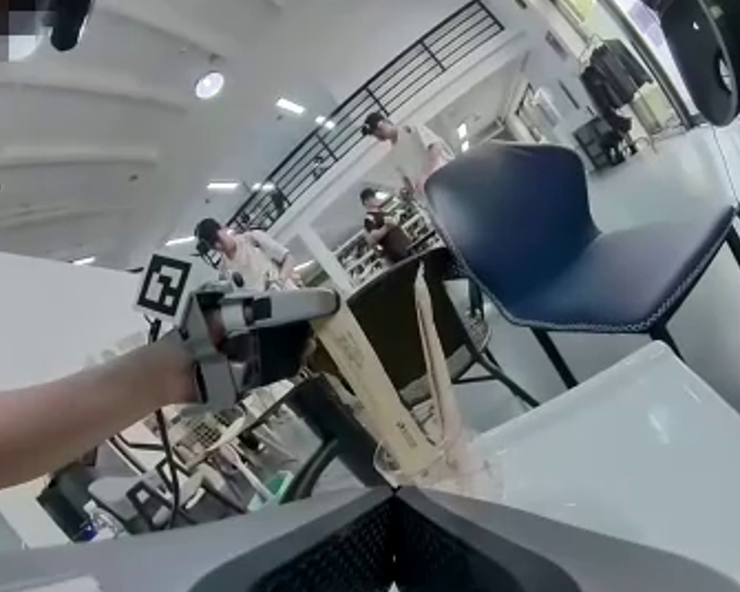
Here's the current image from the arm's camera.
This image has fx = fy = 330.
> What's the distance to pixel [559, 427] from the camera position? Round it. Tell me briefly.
The distance between the lens and pixel [559, 427] is 26 centimeters.
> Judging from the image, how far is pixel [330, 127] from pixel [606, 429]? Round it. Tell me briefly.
The estimated distance from pixel [606, 429] to pixel [330, 127] is 691 centimeters.
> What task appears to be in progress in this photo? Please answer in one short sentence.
A flat, pale stick-like object is being placed into or taken out of a clear container.
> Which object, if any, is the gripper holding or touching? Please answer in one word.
Stick
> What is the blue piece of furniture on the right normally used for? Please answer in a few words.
Sitting on.
